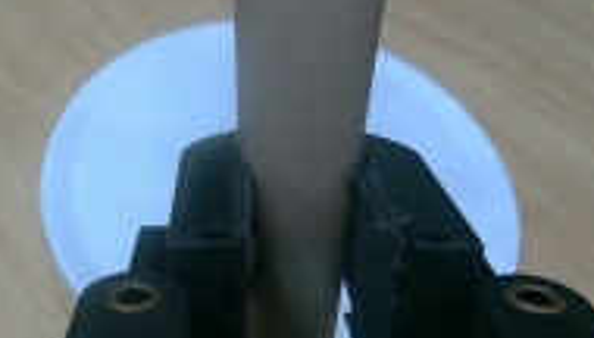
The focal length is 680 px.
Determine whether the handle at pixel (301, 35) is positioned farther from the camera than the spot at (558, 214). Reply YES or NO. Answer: NO
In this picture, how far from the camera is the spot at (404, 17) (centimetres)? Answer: 41.0 cm
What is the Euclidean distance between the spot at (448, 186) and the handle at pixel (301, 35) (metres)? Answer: 0.248 m
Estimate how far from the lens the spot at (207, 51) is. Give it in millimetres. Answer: 347 mm
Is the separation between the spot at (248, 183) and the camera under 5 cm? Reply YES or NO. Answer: NO
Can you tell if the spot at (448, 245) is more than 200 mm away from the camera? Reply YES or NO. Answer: NO
